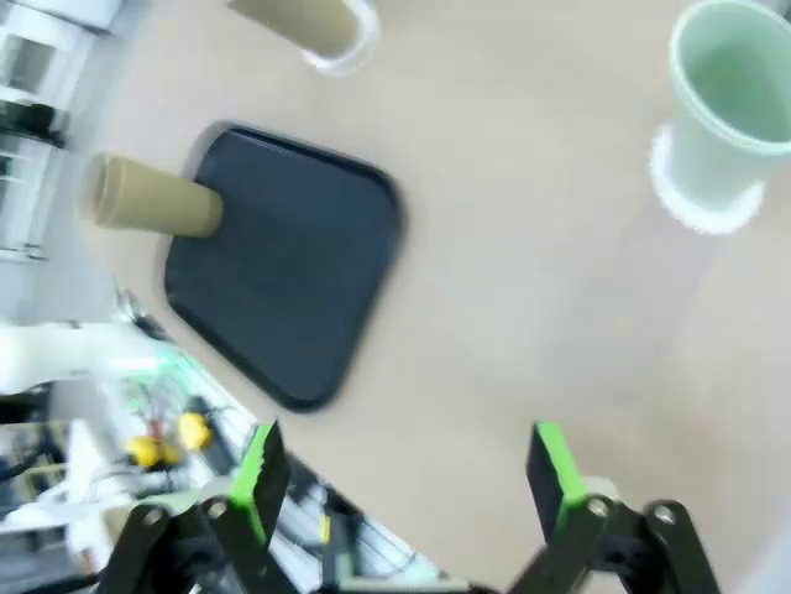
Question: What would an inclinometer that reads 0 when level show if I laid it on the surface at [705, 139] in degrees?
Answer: 85

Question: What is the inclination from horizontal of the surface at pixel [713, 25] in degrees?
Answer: 82

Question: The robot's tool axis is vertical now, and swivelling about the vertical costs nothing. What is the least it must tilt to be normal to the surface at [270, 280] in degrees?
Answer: 1

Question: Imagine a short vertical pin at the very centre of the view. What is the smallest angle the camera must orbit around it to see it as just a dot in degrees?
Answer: 28

